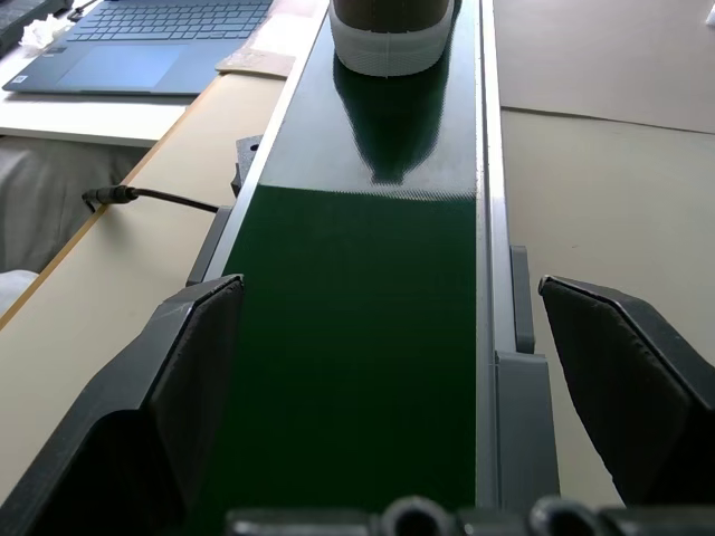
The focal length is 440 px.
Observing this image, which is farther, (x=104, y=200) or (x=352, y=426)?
(x=104, y=200)

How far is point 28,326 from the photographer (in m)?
0.208

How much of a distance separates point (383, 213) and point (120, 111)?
40.5 cm

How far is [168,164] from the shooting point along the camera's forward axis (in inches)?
10.67

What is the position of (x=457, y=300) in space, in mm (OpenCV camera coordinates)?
(29, 9, 132)

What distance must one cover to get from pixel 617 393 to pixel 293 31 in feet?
1.168

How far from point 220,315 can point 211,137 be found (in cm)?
22.9

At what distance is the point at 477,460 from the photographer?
108mm

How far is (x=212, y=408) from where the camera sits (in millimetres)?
77

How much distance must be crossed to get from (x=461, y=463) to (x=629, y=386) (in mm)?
51

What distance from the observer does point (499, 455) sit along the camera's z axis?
10.6 cm

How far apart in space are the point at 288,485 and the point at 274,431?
0.013 m

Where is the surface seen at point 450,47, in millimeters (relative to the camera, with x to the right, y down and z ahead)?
(42, -103, 201)

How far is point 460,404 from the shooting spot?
0.116m

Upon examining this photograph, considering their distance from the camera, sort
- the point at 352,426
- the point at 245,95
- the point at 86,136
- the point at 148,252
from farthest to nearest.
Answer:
the point at 86,136, the point at 245,95, the point at 148,252, the point at 352,426

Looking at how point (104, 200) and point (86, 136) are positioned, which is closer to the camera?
point (104, 200)

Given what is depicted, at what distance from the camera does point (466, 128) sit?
17.1 cm

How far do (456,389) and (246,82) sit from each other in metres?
0.281

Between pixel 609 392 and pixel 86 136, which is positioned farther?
pixel 86 136

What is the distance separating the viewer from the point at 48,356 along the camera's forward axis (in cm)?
19.7

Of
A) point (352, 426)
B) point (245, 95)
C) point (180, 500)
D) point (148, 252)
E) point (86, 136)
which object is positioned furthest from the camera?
point (86, 136)

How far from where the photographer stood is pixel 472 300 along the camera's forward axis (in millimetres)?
132

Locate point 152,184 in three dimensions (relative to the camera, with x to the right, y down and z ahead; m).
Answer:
(-0.124, -0.051, 0.262)
